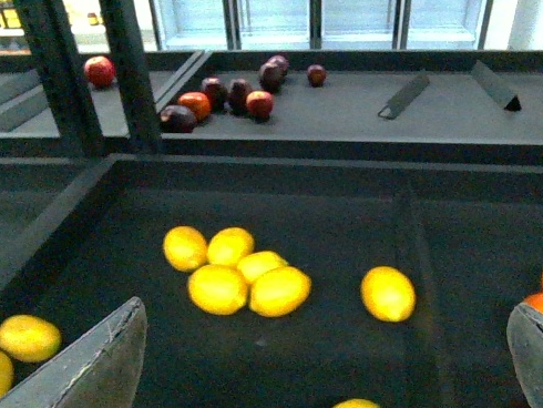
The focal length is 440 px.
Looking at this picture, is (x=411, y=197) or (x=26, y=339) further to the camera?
(x=411, y=197)

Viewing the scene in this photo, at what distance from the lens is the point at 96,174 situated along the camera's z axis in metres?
0.89

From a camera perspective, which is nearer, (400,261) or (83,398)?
(83,398)

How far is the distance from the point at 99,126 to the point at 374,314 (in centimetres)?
73.0

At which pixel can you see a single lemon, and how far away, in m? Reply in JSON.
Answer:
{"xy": [389, 294], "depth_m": 0.580}

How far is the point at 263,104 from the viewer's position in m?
1.24

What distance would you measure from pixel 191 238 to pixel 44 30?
1.576 feet

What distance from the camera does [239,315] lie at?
2.085ft

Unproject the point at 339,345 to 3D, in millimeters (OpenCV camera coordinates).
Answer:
(92, 189, 581)

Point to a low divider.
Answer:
(420, 247)

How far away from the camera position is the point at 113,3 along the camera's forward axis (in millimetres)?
820

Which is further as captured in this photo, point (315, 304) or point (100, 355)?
point (315, 304)

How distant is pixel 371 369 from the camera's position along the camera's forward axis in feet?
1.79

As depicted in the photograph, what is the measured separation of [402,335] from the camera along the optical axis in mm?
584

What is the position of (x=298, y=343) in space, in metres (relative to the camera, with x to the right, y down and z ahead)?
(0.037, 0.188, 0.590)

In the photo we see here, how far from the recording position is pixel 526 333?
3.55 inches

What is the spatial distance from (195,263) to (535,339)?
643 mm

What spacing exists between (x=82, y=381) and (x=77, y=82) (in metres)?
0.95

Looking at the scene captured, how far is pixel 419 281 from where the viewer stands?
1.907 feet
